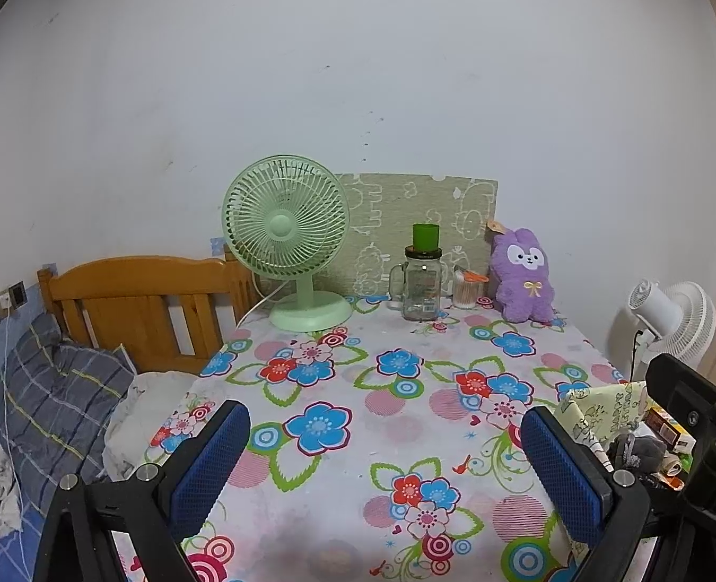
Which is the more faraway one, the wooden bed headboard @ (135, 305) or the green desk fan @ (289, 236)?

the wooden bed headboard

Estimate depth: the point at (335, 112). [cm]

63.6 centimeters

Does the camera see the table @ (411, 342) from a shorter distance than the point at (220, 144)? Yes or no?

yes

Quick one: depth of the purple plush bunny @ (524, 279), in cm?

60.9 centimeters

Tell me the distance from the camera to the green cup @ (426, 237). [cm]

59.4 centimeters

